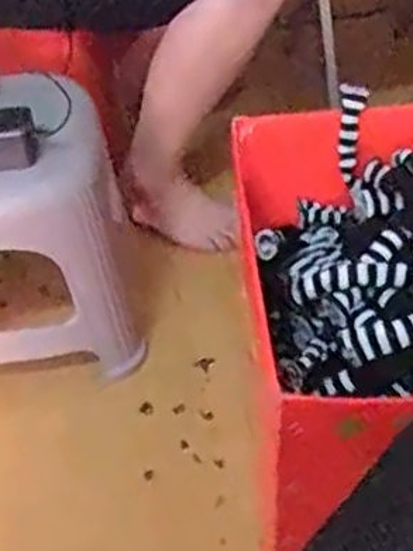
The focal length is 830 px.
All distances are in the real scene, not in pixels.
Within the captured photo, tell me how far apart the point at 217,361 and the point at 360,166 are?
37.3cm

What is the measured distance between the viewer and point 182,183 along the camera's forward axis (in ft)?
4.206

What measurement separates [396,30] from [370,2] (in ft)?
0.246

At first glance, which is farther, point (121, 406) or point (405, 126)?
point (121, 406)

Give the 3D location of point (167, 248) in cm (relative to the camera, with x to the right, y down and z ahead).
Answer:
(-6.1, -4.2, 129.1)

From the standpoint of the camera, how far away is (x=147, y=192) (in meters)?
1.262

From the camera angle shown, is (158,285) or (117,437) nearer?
(117,437)

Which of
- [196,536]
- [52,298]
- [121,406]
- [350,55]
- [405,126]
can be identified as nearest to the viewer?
[405,126]

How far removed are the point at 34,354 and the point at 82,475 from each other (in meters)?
0.170

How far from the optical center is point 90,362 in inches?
43.61

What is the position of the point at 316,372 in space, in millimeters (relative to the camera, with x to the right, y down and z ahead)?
(99, 87, 761)

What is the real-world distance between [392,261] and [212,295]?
1.650ft

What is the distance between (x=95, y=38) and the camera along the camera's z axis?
48.00 inches

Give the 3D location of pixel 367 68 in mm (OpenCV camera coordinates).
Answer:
(304, -391, 1560)

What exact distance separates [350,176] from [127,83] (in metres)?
0.489

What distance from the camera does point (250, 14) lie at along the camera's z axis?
109.6cm

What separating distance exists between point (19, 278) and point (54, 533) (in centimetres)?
37.6

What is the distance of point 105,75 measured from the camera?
124.9 centimetres

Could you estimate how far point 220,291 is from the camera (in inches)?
49.59

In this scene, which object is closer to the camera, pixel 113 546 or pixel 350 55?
pixel 113 546

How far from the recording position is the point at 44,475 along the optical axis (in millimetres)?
1037

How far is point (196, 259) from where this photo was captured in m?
1.298

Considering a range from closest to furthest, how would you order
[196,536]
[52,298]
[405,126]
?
1. [405,126]
2. [196,536]
3. [52,298]
